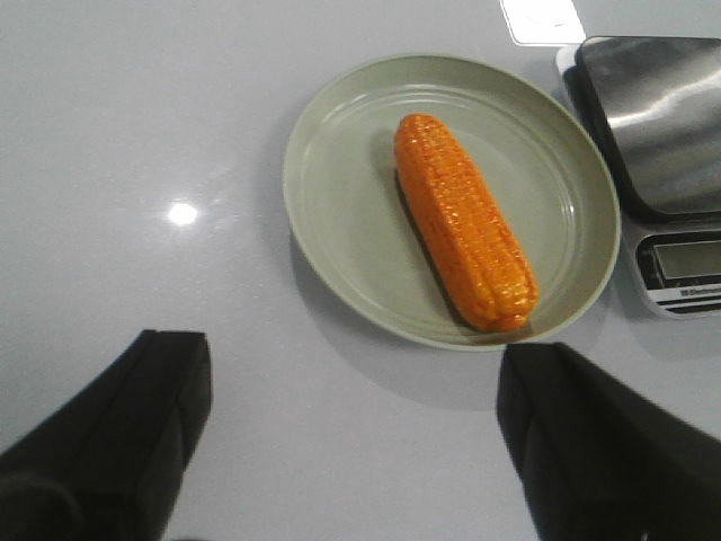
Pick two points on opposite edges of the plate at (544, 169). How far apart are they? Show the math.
Physical size: about 19.3 cm
Edges: (285, 202), (617, 202)
Apparent size = 617 - 285 = 332 px
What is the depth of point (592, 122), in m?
0.36
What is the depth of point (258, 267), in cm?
30.4
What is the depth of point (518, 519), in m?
0.27
